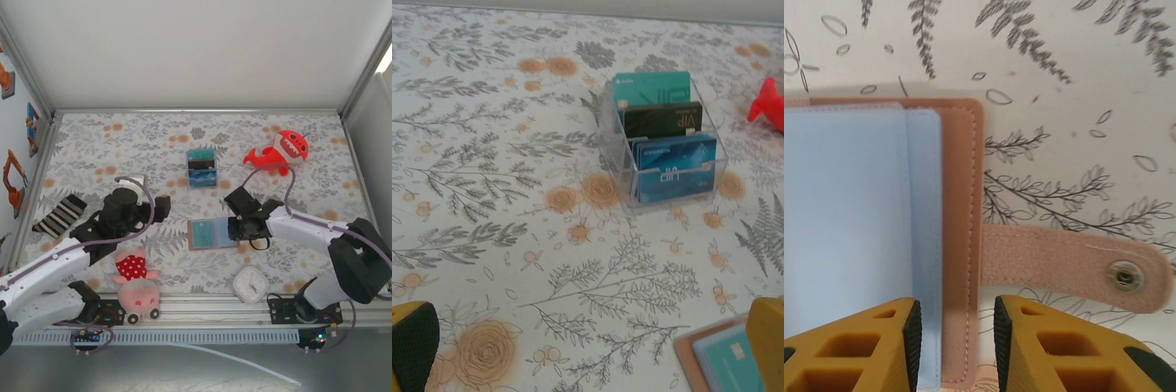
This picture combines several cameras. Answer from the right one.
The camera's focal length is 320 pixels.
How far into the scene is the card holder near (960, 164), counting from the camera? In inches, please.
4.2
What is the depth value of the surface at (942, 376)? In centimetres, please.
12.3
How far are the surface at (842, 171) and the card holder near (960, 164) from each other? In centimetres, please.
3.9
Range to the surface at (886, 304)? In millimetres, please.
82
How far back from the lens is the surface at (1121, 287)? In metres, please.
0.113
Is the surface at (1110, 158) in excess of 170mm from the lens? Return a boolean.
False
